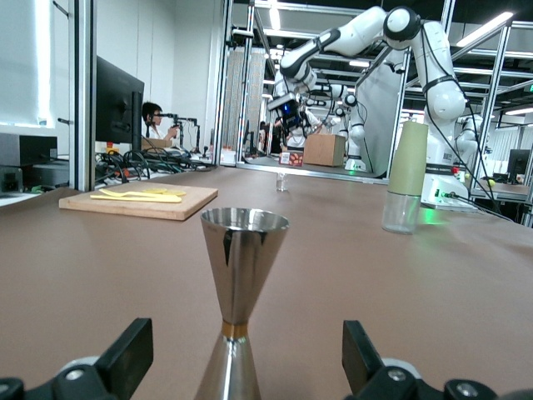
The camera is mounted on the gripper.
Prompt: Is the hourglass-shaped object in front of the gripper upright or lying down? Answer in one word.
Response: Upright

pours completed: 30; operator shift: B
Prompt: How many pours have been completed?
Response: 30 pours

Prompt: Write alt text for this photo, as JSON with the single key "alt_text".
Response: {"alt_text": "A double-ended measuring cup stands on a brown table between two black gripper fingers, with white robot arms in the background."}

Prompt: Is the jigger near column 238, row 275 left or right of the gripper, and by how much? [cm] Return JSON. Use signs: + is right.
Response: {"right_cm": -0.5}

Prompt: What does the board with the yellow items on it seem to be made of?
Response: Light-coloured wood

